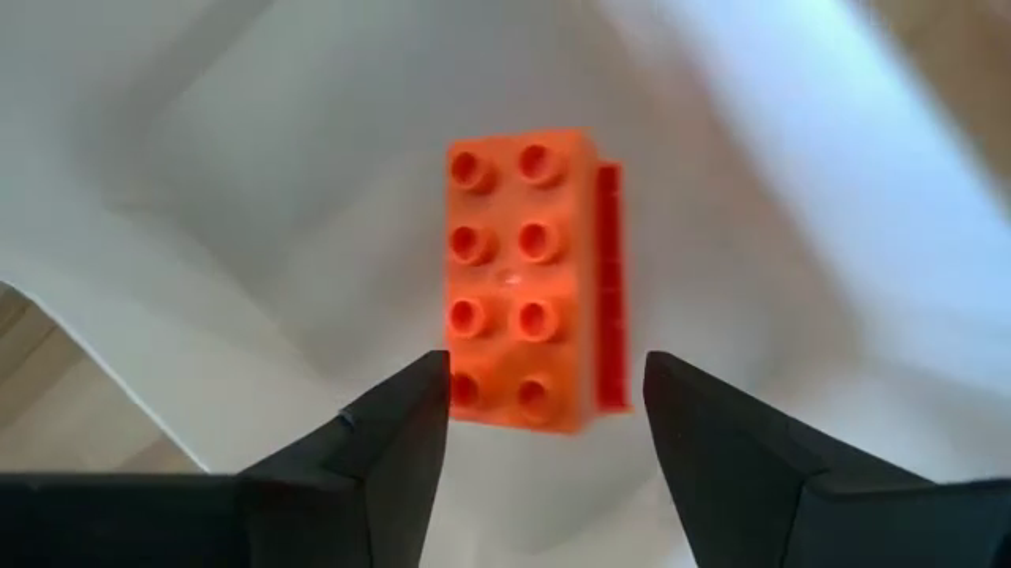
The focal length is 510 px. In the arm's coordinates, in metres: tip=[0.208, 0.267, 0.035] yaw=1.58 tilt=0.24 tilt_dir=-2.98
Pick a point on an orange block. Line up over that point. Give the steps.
Orange block: pixel (534, 284)
Where the gripper would land: (556, 377)
Offset right in the picture: about -0.005 m
Offset up in the picture: about 0.020 m
Picture right, in the arm's axes = (cos(yaw), sin(yaw)) = (cos(1.58), sin(1.58)) = (-0.009, 1.000)
Picture up, in the arm's axes = (-sin(yaw), cos(yaw)) = (-1.000, -0.009)
Move = offset right * picture right + offset up * picture up = -0.005 * (-0.009, 1.000) + 0.020 * (-1.000, -0.009) = (-0.020, -0.005) m
Goal = tip + move = (0.208, 0.267) + (-0.020, -0.005) = (0.188, 0.262) m
Distance to move = sqrt((-0.020)^2 + (-0.005)^2) = 0.021 m
Already lined up (within 0.02 m)? 0.021 >= 0.02, so no
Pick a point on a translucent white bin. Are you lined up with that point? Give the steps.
Translucent white bin: pixel (229, 128)
Where the gripper would land: (556, 377)
Offset right in the picture: about -0.092 m
Offset up in the picture: about 0.062 m
Picture right, in the arm's axes = (cos(yaw), sin(yaw)) = (cos(1.58), sin(1.58)) = (-0.009, 1.000)
Picture up, in the arm's axes = (-sin(yaw), cos(yaw)) = (-1.000, -0.009)
Move = offset right * picture right + offset up * picture up = -0.092 * (-0.009, 1.000) + 0.062 * (-1.000, -0.009) = (-0.061, -0.093) m
Goal = tip + move = (0.208, 0.267) + (-0.061, -0.093) = (0.147, 0.174) m
Distance to move = sqrt((-0.061)^2 + (-0.093)^2) = 0.111 m
Lined up (within 0.02 m)? 0.111 >= 0.02, so no
